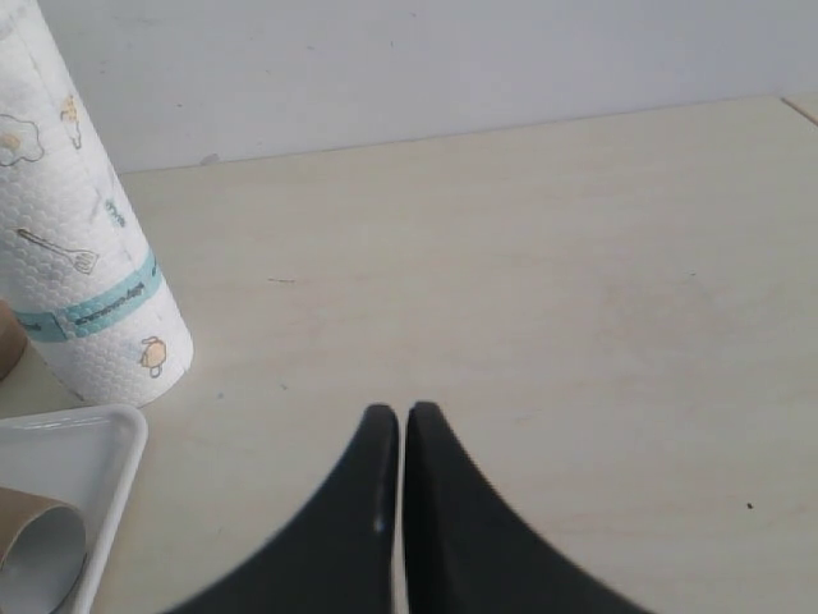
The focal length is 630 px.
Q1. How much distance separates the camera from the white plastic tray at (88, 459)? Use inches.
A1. 14.4

